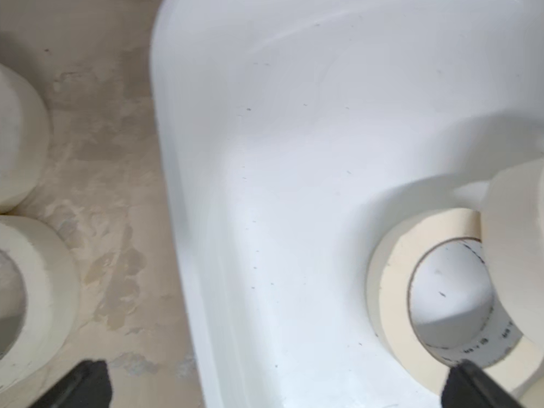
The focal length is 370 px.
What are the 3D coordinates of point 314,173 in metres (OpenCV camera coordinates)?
(0.033, -0.023, 0.279)

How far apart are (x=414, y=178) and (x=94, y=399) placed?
0.815 feet

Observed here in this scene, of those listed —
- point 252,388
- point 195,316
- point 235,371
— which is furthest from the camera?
point 252,388

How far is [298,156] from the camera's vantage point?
28.0 centimetres

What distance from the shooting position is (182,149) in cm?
19.8

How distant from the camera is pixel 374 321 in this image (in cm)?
26.5

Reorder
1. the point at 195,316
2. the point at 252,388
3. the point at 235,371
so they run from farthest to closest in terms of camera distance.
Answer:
1. the point at 252,388
2. the point at 235,371
3. the point at 195,316

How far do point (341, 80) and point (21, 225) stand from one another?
0.833 feet

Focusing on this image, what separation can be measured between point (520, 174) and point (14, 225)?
1.103 ft

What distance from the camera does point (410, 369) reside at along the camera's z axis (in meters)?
0.237

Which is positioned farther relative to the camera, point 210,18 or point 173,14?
point 210,18

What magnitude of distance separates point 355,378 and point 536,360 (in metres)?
0.119

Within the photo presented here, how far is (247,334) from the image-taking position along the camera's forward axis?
10.64 inches

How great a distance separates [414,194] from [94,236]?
0.247 m

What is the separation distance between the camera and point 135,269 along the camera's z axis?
0.287 m

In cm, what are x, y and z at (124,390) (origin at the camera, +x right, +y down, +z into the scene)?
(-10.8, 12.7, 28.4)

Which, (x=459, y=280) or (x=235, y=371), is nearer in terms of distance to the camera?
(x=235, y=371)

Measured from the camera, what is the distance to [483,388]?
0.087 metres

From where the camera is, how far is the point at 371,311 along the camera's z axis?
264mm

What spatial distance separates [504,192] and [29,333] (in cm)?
31.8

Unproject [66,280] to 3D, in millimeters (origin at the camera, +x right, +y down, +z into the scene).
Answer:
(-147, 50, 272)

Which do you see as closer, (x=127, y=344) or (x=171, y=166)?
(x=171, y=166)

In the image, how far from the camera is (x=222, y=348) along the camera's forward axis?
0.678ft
